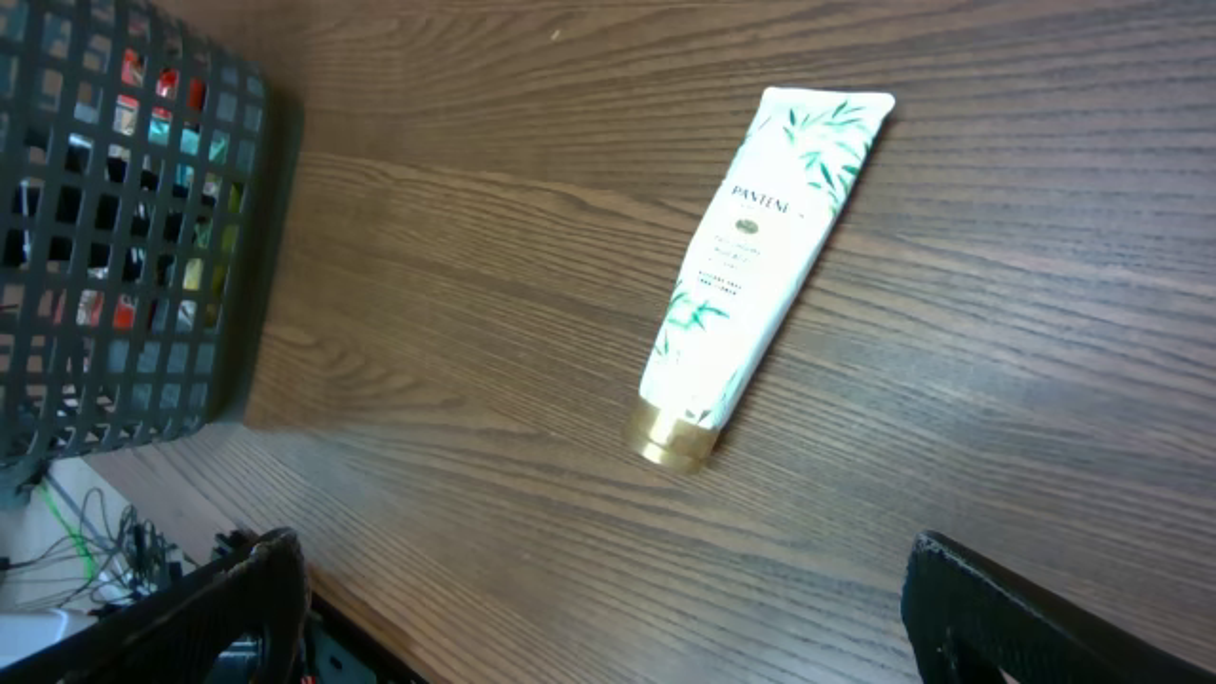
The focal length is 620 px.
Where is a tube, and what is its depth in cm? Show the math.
Position in the image: (795, 168)
Edges: (648, 458), (832, 91)
Apparent span = √((832 − 648)² + (458 − 91)²) = 411 px
Real span ≈ 21.4 cm
Distance from the camera = focal length × real span / apparent span = 620 × 21.4 / 411 = 32.3 cm
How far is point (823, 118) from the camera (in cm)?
31.5
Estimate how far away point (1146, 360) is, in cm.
25.5
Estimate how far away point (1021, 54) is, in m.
0.287
